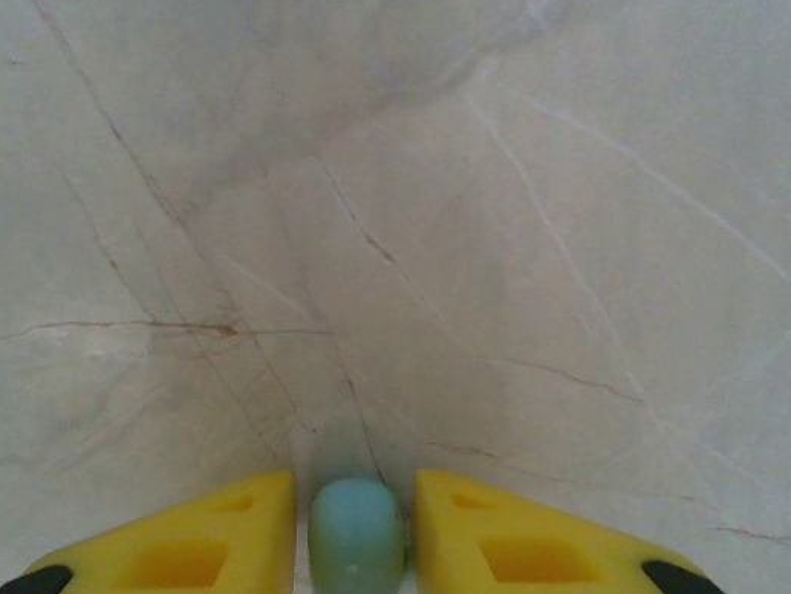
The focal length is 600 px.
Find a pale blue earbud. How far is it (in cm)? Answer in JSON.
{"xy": [357, 545], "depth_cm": 8.7}
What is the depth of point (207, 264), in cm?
7.8
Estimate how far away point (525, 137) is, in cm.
7.3
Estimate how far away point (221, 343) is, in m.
0.083
